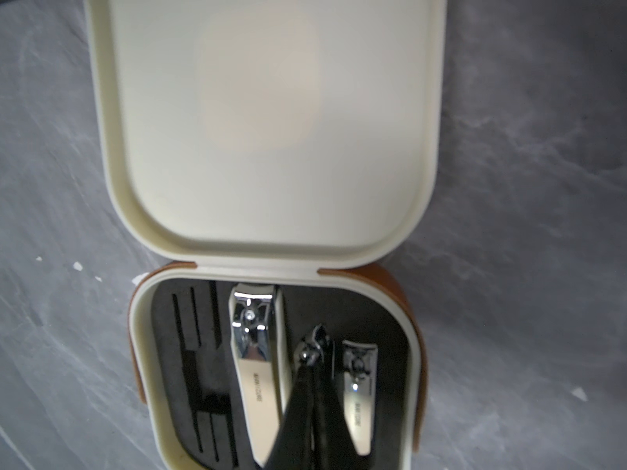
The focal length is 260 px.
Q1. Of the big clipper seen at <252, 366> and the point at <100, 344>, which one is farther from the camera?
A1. The point at <100, 344>.

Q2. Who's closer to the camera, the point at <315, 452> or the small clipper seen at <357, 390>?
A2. The point at <315, 452>.

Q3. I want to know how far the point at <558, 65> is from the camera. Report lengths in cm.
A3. 7.6 centimeters.

